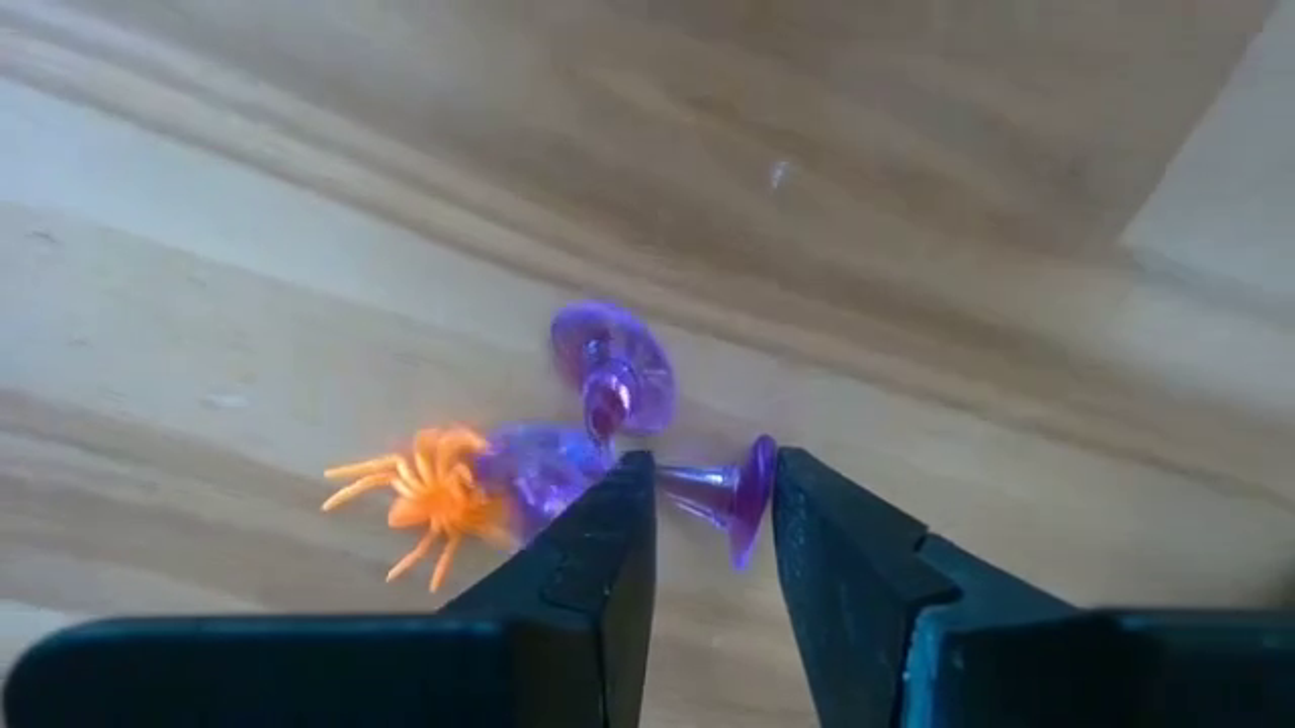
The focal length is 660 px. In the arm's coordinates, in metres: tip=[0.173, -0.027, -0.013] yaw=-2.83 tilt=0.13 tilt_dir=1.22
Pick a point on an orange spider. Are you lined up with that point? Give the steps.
Orange spider: pixel (432, 496)
Where the gripper would land: (723, 472)
Error right in the picture: about -0.048 m
Error up in the picture: about -0.003 m
Picture right, in the arm's axes = (cos(yaw), sin(yaw)) = (cos(-2.83), sin(-2.83)) = (-0.952, -0.307)
Picture up, in the arm's axes = (-sin(yaw), cos(yaw)) = (0.307, -0.952)
Move = error right * picture right + error up * picture up = -0.048 * (-0.952, -0.307) + (-0.003) * (0.307, -0.952) = (0.045, 0.018) m
New position = tip + move = (0.173, -0.027) + (0.045, 0.018) = (0.218, -0.009) m
Length of the move = sqrt(0.045^2 + 0.018^2) = 0.048 m
Lined up (within 0.02 m)? 0.048 >= 0.02, so no
